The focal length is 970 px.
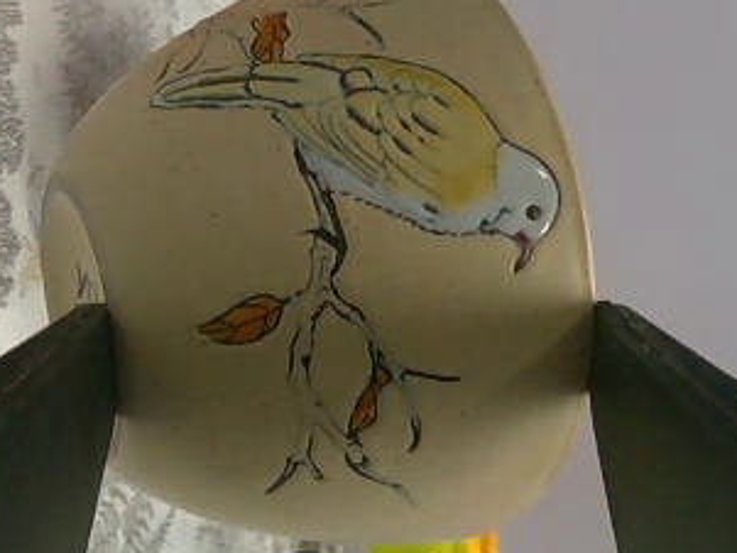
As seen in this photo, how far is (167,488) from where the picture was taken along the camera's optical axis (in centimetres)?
15.6

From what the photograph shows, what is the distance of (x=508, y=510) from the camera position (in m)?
0.15

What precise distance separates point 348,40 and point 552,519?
29.35 inches

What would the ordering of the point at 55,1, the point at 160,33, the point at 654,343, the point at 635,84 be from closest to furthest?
the point at 654,343
the point at 55,1
the point at 160,33
the point at 635,84

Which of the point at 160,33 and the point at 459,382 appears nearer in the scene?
the point at 459,382

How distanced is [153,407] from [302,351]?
0.03 metres

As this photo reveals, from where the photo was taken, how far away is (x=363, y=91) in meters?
0.14

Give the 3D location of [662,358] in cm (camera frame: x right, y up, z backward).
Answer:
(3.5, -1.0, -11.7)

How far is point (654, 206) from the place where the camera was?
0.68 meters

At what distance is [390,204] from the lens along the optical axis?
134mm

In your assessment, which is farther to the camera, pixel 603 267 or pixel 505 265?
pixel 603 267

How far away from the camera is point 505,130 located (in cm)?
13.7

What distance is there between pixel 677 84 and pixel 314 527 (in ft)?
1.84

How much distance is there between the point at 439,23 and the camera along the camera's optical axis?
14.3 centimetres

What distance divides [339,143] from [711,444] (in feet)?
0.21

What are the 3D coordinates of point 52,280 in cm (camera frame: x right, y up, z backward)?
(-5.2, 0.0, -16.0)

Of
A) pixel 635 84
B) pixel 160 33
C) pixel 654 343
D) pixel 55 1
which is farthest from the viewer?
pixel 635 84

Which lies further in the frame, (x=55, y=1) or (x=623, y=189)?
(x=623, y=189)

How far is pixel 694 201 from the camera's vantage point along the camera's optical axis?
677 mm

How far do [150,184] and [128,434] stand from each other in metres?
0.04

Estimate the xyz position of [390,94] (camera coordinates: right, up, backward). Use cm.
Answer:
(0.3, 2.6, -13.7)

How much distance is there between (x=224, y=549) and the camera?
48.3cm

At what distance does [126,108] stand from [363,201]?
42mm
